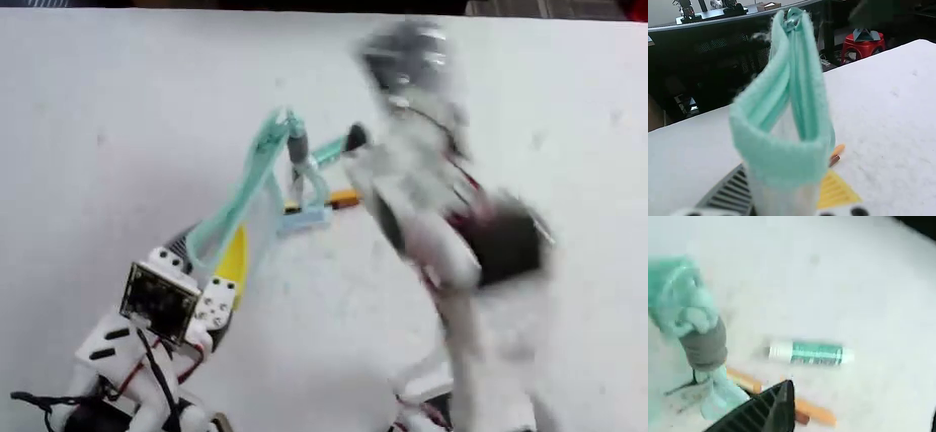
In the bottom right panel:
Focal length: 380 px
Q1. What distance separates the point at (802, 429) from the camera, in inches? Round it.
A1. 13 in.

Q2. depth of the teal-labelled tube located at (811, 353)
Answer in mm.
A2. 353 mm.

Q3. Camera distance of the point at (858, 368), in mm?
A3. 371 mm.

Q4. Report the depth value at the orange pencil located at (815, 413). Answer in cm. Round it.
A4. 34 cm.

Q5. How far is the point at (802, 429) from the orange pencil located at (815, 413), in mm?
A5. 18 mm.

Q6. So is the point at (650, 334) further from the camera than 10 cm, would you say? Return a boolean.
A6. True

